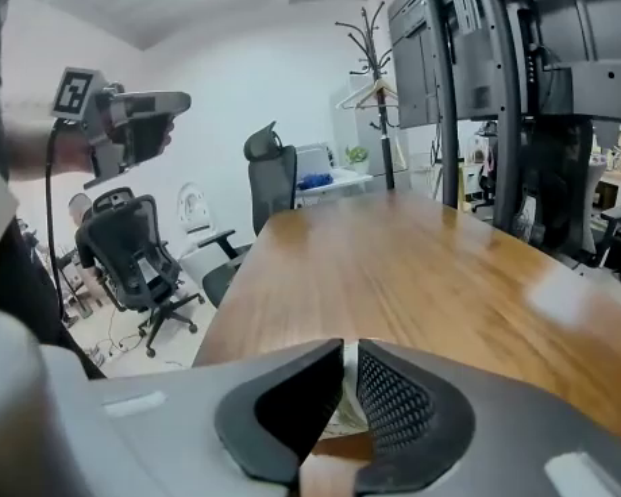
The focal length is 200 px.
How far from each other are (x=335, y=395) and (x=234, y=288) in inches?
13.79

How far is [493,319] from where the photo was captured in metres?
0.171

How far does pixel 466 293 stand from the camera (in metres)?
0.222

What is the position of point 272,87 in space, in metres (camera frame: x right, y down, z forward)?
(-0.502, -1.773, 1.942)

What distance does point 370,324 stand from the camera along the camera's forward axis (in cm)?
23.7

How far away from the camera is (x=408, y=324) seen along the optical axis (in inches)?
8.52

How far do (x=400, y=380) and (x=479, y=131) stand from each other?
2.541 meters

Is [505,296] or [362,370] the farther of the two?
[505,296]

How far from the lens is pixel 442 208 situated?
0.514m

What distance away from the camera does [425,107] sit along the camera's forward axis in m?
0.616

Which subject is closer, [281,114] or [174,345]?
[174,345]

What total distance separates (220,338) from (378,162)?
5.683 ft

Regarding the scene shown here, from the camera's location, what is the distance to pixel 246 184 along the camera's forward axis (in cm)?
229.2

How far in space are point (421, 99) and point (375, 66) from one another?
1.406 feet

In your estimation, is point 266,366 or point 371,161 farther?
point 371,161

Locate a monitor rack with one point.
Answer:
[558,43]

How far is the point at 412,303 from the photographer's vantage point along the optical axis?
0.803 ft

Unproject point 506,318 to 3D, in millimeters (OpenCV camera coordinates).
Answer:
(227, 86, 164)
